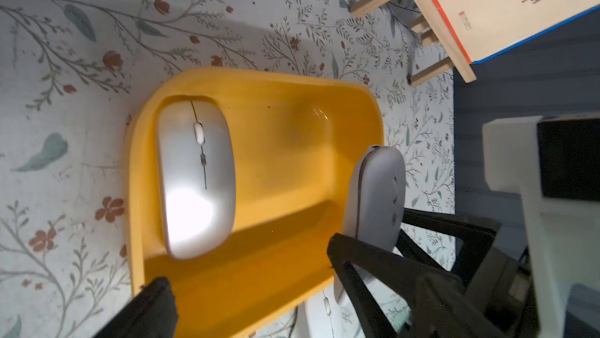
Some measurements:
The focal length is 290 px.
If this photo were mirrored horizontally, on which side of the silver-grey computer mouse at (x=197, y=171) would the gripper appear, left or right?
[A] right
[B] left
B
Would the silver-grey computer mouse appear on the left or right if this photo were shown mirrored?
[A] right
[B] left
A
